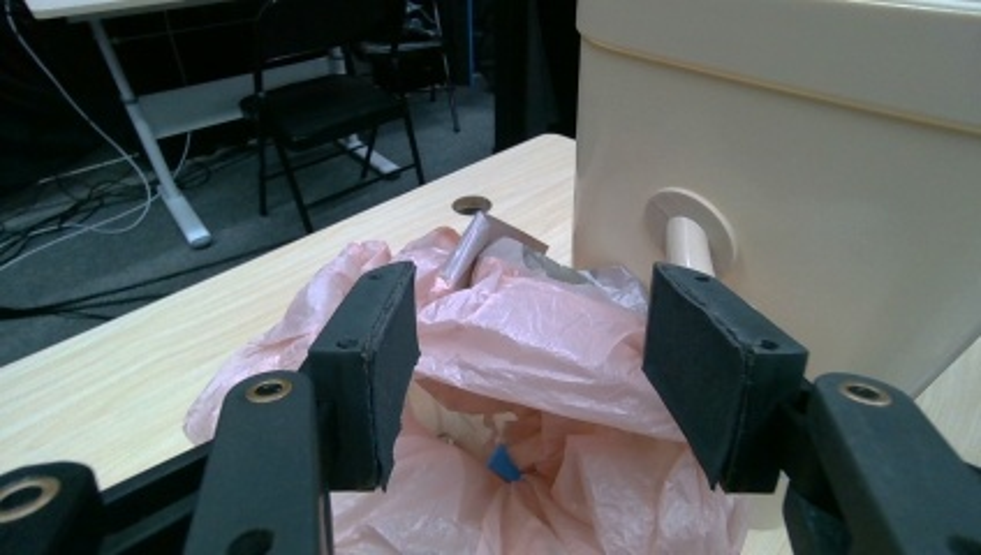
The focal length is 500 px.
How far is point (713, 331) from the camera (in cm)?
7.8
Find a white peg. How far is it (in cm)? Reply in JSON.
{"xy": [692, 239], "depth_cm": 16.9}
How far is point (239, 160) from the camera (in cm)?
217.2
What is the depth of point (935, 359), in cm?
15.5
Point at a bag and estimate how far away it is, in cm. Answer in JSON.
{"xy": [556, 313], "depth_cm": 16.5}
